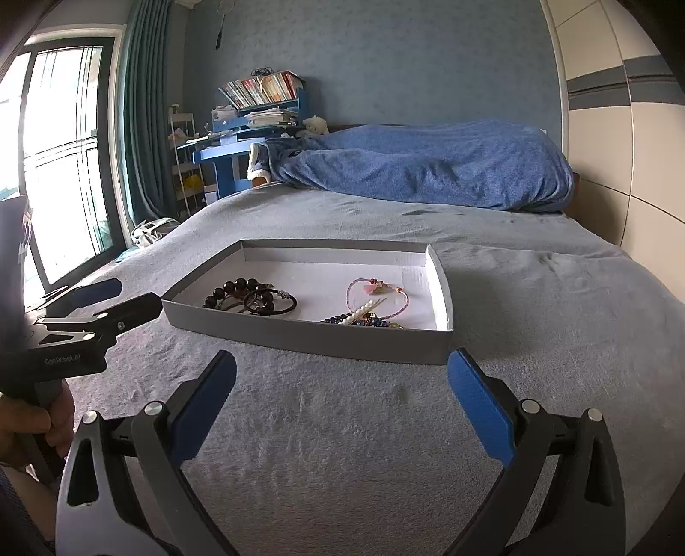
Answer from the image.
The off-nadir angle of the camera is 63 deg.
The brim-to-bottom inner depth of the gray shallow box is 33 mm.
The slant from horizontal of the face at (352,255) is 82 deg.
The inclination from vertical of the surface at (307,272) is 87 deg.
